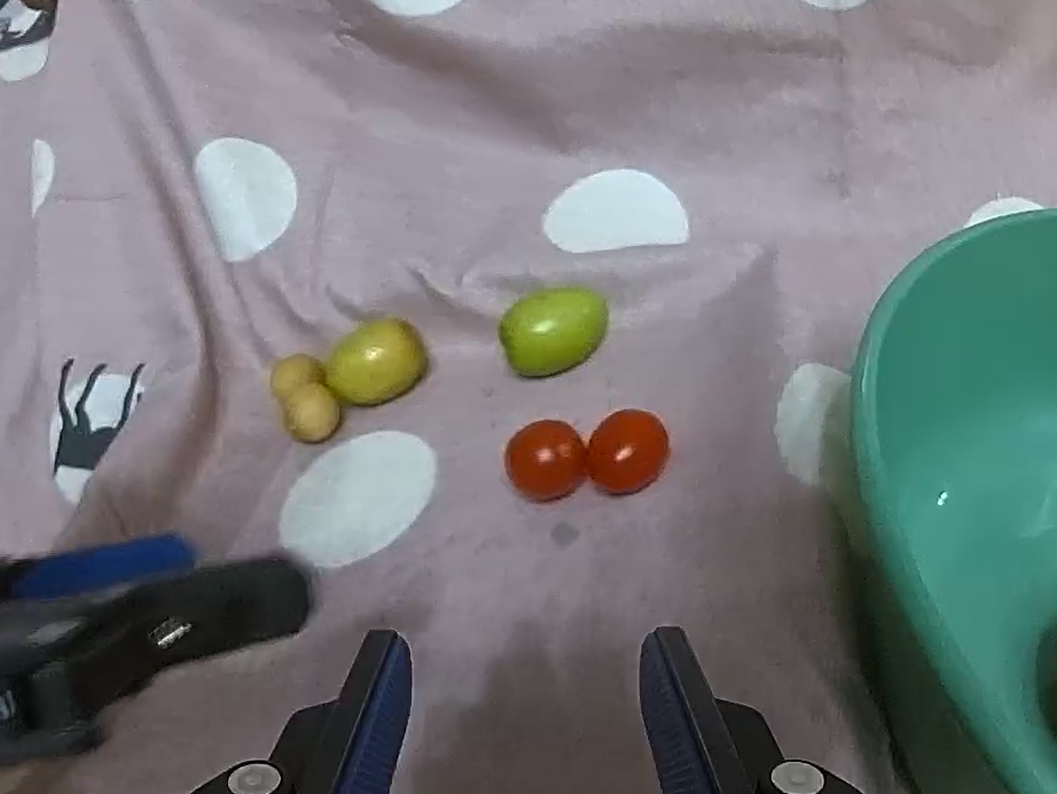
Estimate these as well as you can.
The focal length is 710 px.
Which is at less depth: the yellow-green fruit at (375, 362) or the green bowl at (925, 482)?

The green bowl

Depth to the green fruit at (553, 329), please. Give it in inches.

10.9 inches

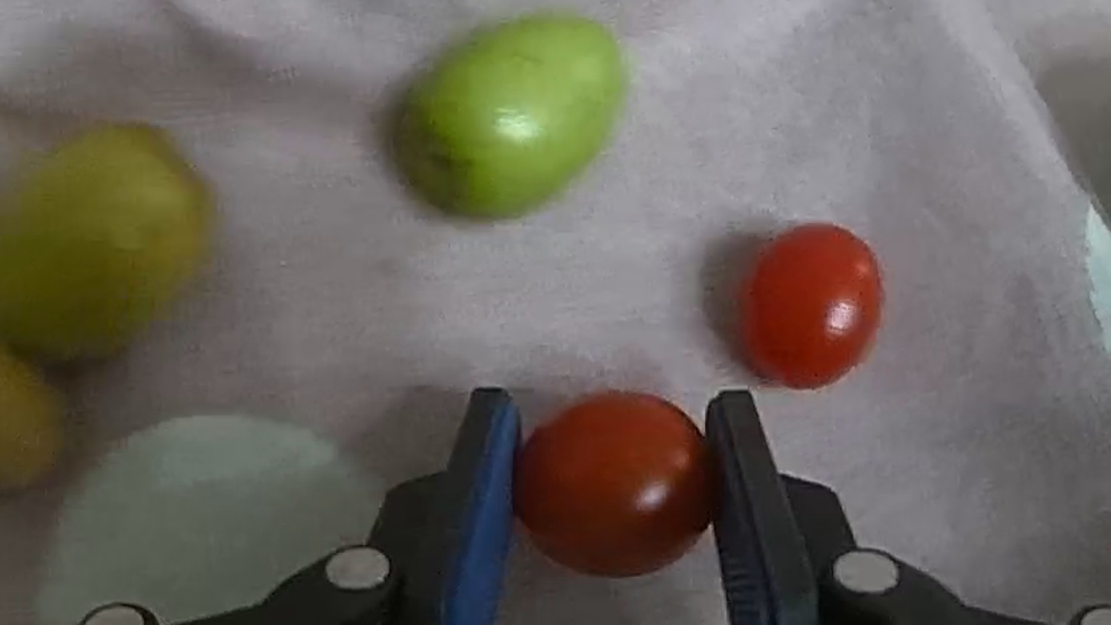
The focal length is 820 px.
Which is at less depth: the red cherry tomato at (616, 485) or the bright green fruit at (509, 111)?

The red cherry tomato

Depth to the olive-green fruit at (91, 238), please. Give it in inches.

4.2 inches

